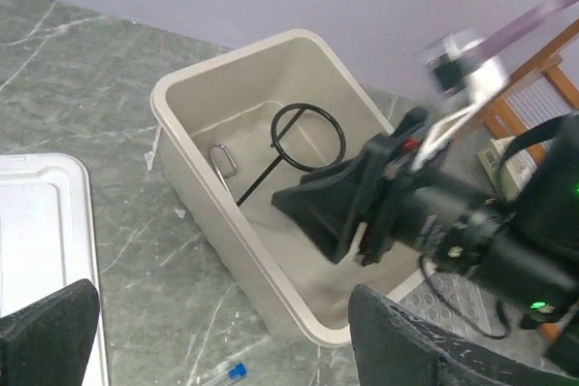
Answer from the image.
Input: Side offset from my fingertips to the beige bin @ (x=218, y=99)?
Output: About 0.021 m left.
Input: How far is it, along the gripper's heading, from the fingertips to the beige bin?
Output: 0.343 m more.
